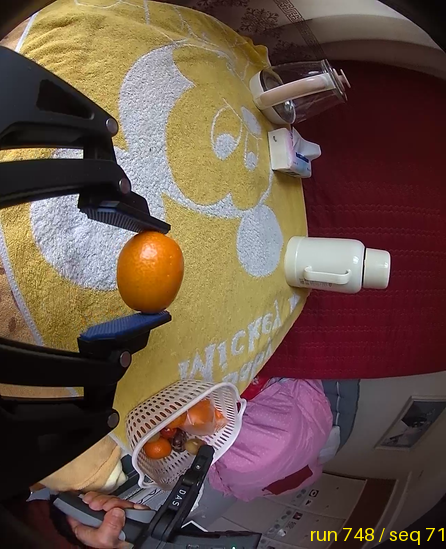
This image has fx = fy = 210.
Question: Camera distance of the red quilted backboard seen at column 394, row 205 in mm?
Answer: 661 mm

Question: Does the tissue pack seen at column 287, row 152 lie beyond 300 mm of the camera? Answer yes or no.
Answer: yes

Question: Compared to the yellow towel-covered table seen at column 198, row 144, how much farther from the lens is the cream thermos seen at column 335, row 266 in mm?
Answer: 141 mm

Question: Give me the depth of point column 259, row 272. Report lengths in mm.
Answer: 386 mm

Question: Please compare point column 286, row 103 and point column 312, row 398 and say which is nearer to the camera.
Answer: point column 286, row 103

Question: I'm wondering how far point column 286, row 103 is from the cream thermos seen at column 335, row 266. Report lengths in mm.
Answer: 372 mm

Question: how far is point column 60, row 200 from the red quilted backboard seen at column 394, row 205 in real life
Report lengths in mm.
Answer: 1077 mm

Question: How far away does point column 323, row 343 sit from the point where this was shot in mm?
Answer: 1008 mm

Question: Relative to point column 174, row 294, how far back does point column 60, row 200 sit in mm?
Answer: 25 mm

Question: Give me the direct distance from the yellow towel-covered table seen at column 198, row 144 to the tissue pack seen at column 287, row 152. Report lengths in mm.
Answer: 213 mm

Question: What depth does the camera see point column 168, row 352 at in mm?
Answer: 248 mm

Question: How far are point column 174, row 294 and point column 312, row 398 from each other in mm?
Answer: 1561 mm

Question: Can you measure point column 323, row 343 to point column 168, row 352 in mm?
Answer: 1028 mm

